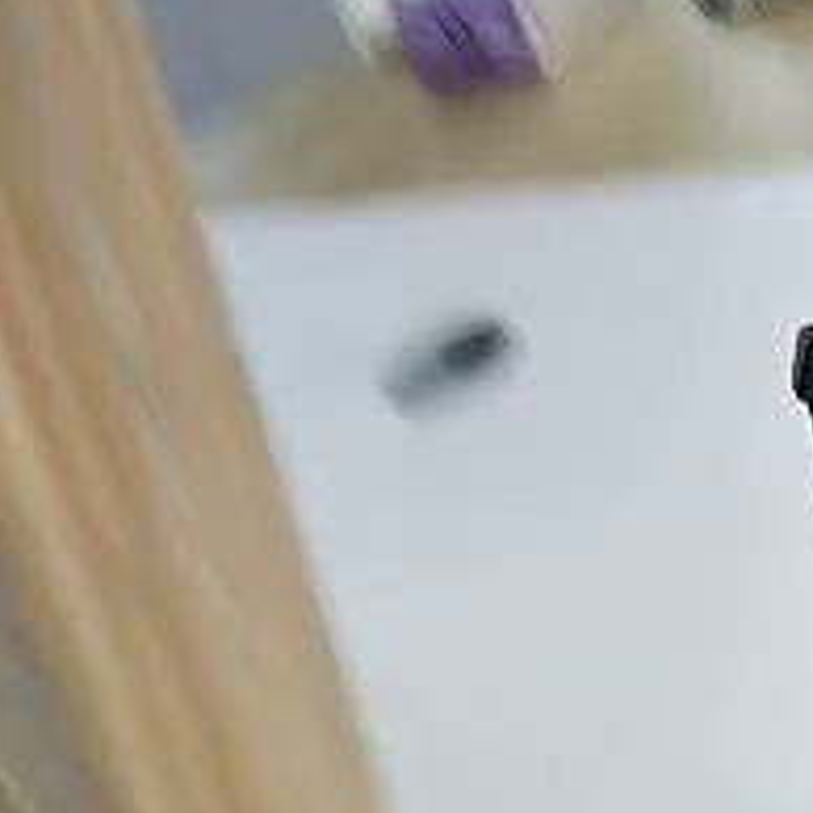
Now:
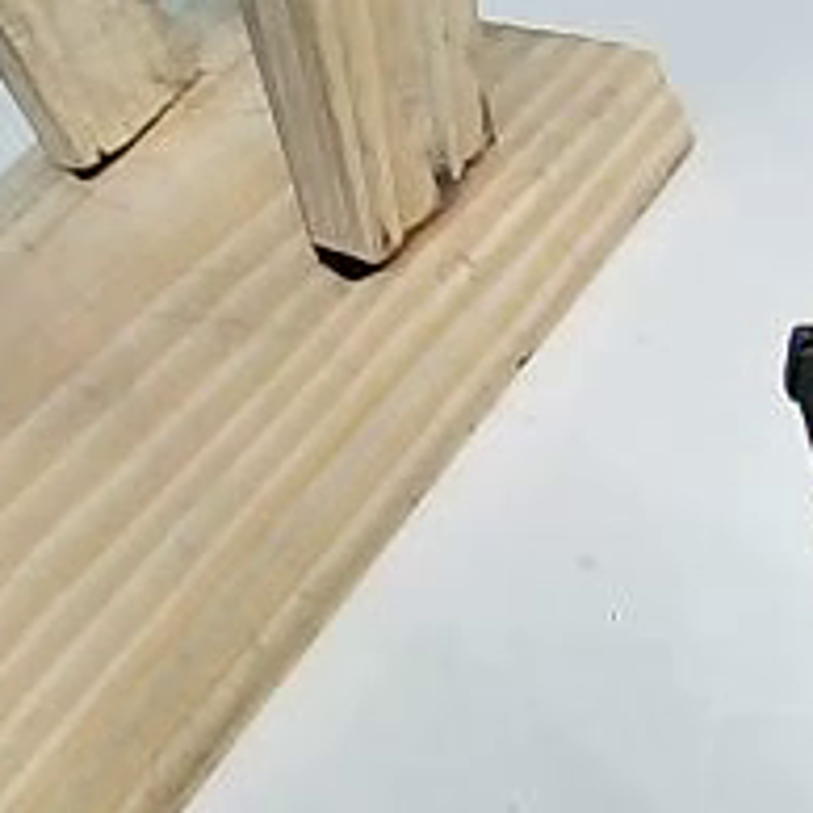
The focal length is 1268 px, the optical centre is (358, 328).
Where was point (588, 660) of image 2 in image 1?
out of view
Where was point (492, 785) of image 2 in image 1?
out of view
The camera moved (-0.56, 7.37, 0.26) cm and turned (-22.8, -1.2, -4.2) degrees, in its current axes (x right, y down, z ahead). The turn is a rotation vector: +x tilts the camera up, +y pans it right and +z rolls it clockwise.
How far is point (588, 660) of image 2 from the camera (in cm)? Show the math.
Match in image 1: out of view, so can't triangulate
Estimated depth ≈ 18.8 cm
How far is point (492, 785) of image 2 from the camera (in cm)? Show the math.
Match in image 1: out of view, so can't triangulate
Estimated depth ≈ 18.1 cm
